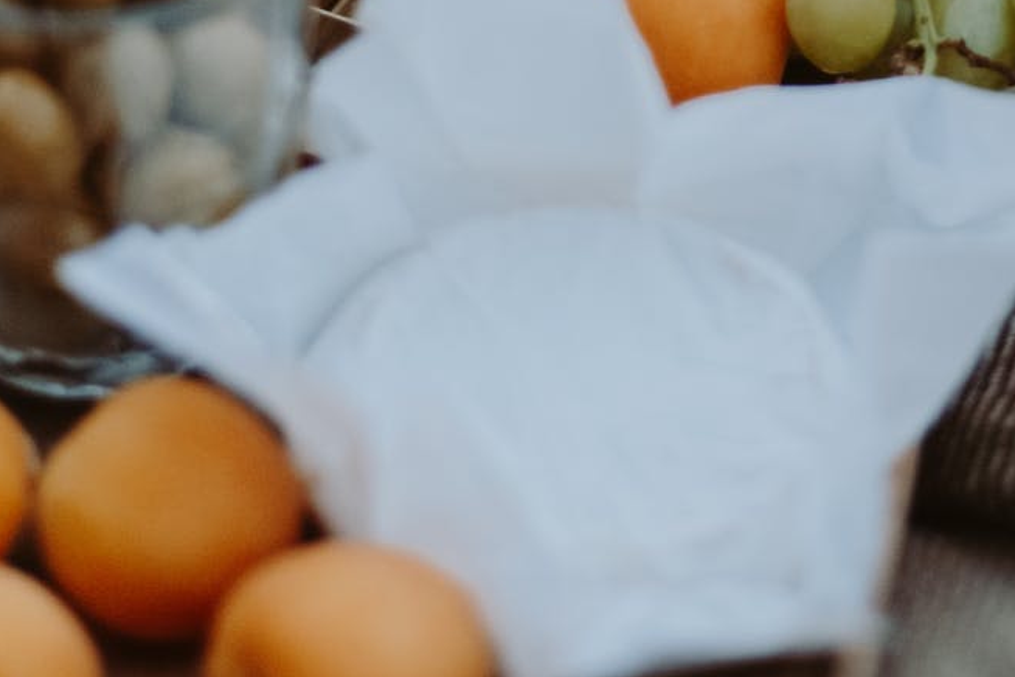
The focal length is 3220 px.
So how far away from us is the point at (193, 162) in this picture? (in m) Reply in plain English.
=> Roughly 0.603 m from the viewpoint.
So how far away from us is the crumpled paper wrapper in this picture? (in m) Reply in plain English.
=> Roughly 0.613 m from the viewpoint.
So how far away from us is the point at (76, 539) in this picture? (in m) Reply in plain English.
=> Roughly 0.572 m from the viewpoint.
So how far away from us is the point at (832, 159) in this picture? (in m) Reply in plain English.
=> Roughly 0.635 m from the viewpoint.
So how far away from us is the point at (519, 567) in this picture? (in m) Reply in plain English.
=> Roughly 0.559 m from the viewpoint.
